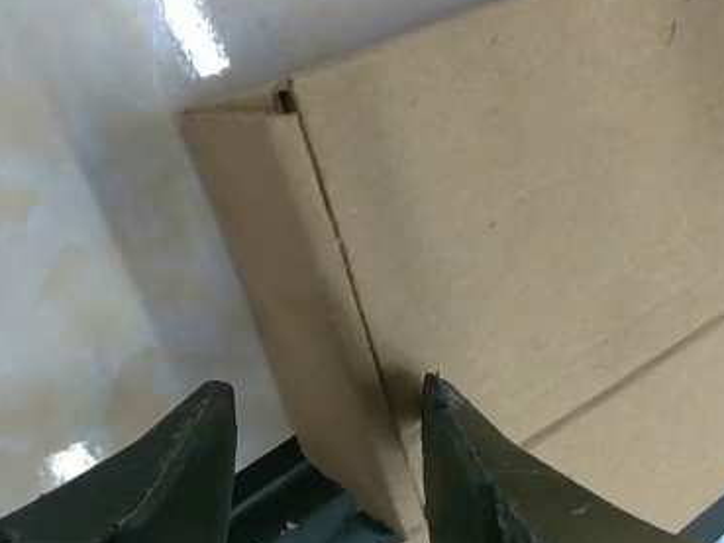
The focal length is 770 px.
the spot at pixel <556, 36> camera range (centimetres) ... 15
camera range to the spot at pixel <163, 238> (centimetres) ... 17
camera range to the spot at pixel <240, 430> (centimetres) ... 19
range the spot at pixel <83, 83> to the spot at pixel <240, 430> (centimetres) ... 9
direct distance the spot at pixel <556, 36>–the spot at pixel <152, 246> (centimetres) ... 9
